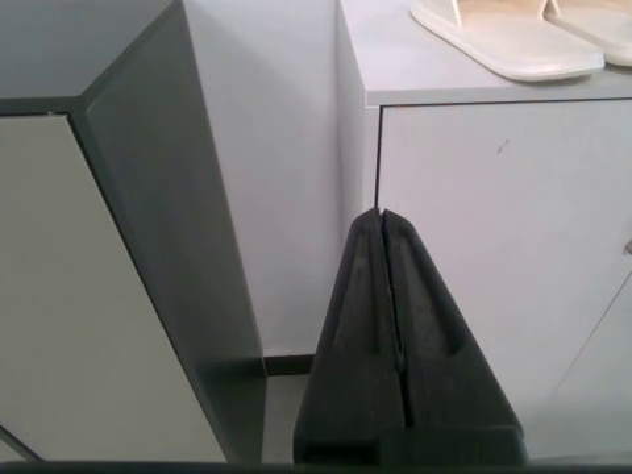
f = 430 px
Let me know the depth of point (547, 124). Approximately 25.4 cm.
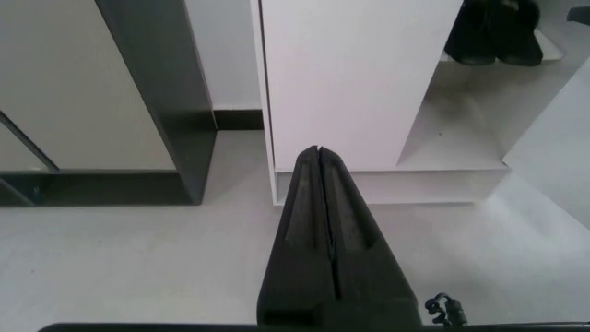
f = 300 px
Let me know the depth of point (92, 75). Approximately 40.3 cm.
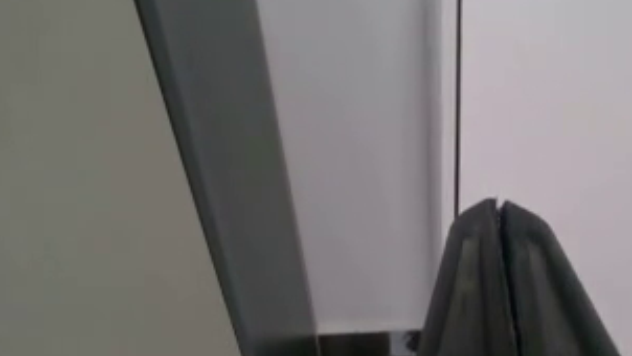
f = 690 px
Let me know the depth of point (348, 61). Approximately 69.1 cm.
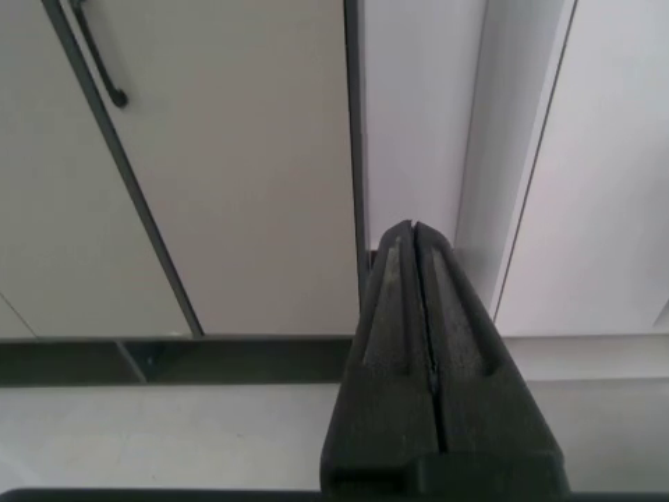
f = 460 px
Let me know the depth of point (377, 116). Approximately 68.9 cm.
